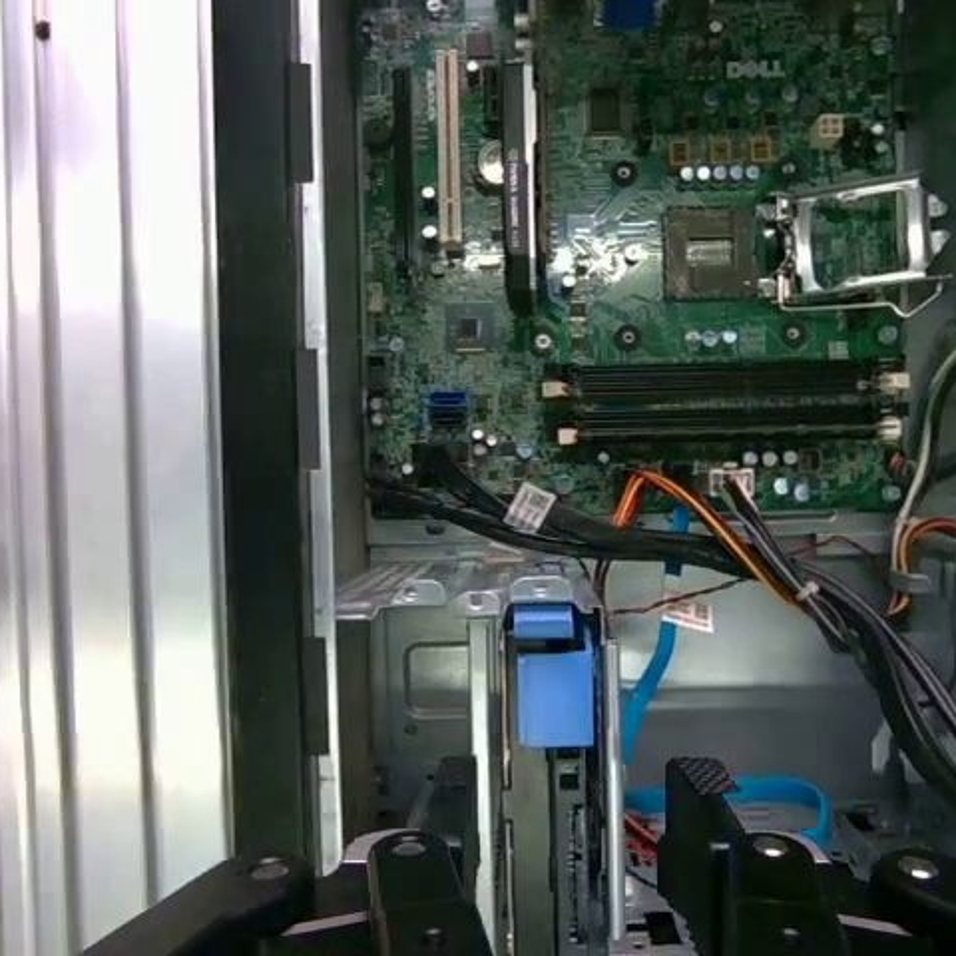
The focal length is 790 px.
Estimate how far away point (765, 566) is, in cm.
30.8
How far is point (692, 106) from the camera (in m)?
0.360
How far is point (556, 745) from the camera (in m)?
0.221
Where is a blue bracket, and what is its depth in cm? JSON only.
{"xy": [554, 646], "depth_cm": 22.5}
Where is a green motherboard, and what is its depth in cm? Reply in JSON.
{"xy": [576, 257], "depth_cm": 35.9}
